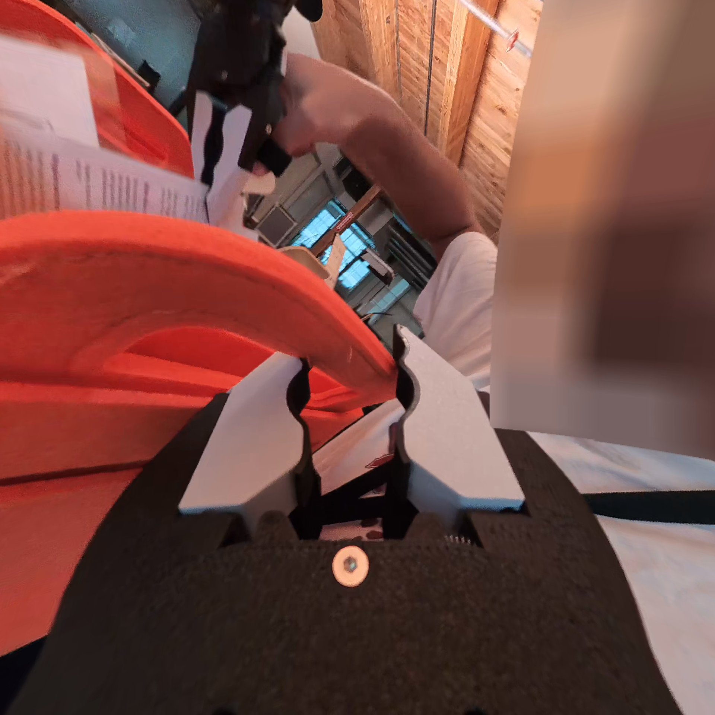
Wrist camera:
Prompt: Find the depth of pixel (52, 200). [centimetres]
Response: 20.5

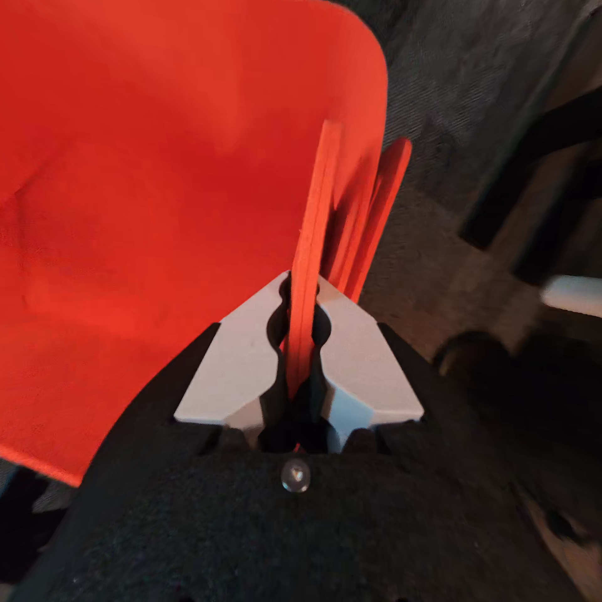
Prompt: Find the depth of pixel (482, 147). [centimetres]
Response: 60.9

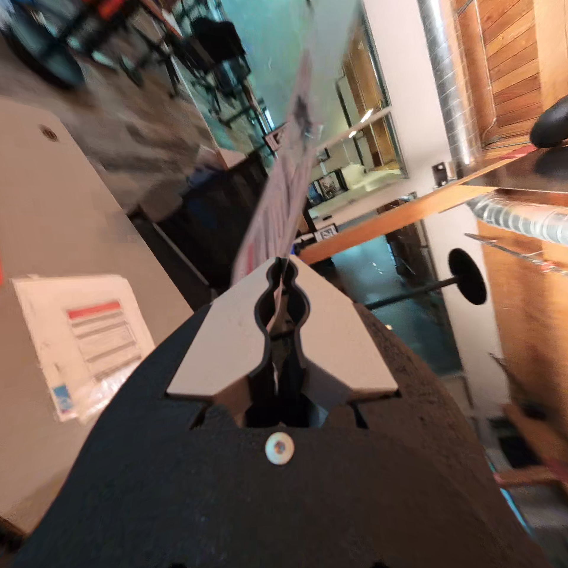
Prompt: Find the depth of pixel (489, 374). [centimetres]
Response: 459.5

